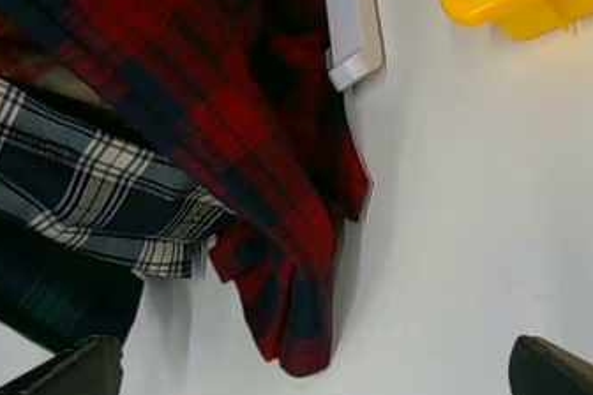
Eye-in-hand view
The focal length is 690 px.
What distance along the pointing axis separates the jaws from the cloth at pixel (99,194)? 24.5 cm
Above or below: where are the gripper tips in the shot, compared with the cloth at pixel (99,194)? below
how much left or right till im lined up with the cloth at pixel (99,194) left 14.3 cm
